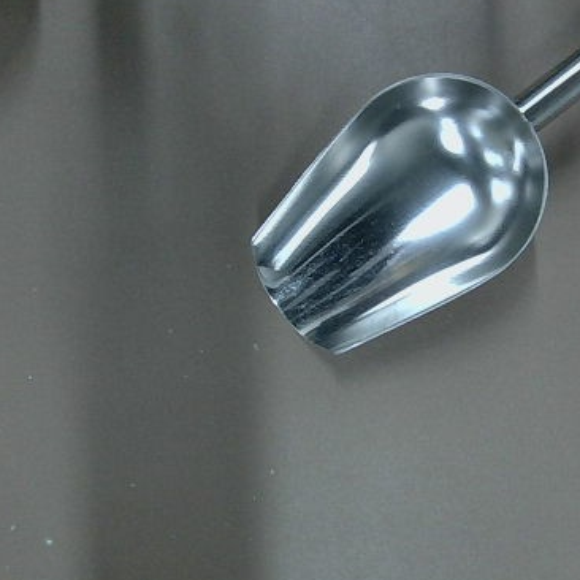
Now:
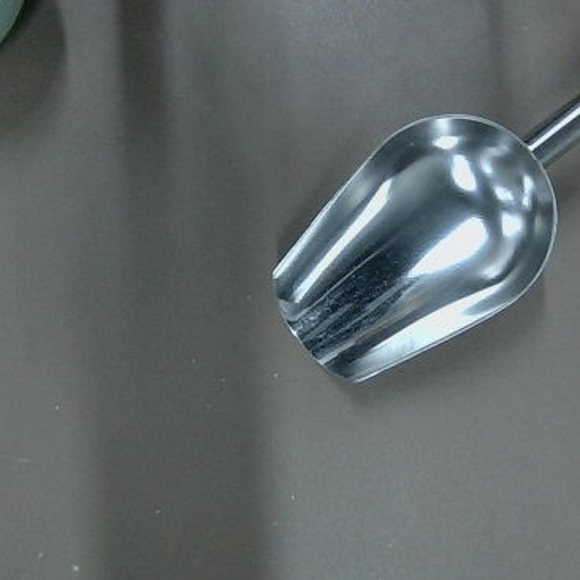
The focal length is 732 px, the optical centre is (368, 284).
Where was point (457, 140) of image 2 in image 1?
[445, 101]
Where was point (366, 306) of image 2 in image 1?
[350, 275]
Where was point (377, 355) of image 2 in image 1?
[361, 325]
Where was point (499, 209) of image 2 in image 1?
[489, 175]
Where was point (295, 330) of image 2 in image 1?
[276, 299]
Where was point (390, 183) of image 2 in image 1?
[375, 145]
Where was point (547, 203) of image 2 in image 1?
[538, 168]
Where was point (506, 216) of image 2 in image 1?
[495, 181]
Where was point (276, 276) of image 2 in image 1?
[256, 242]
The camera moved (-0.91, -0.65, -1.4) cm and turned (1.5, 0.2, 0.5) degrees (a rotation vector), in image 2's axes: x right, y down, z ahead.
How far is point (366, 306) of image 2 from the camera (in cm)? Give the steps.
In image 1: (350, 275)
Lens distortion: small
With the camera's turn undone = (350, 275) rotated by (-1.5, -0.2, -0.5) degrees = (347, 294)
Parallax in x = 347 - 366 = -19 px
Pixels from centre = 347 - 368 = -21 px
Depth = (focal length × move right - pixels from centre × move ahead) / parallax = (732 × (-0.91) - (-21) × (-1.4)) / (-19) = (-666.12 - 29.4) / (-19) = -695.52 / (-19) = 36.6 cm
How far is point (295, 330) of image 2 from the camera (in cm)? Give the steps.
In image 1: (276, 299)
Lens distortion: small
With the camera's turn undone = (276, 299) rotated by (-1.5, -0.2, -0.5) degrees = (274, 319)
Parallax in x = 274 - 295 = -21 px
Pixels from centre = 274 - 368 = -94 px
Depth = (focal length × move right - pixels from centre × move ahead) / parallax = (732 × (-0.91) - (-94) × (-1.4)) / (-21) = (-666.12 - 131.6) / (-21) = -797.72 / (-21) = 38.0 cm
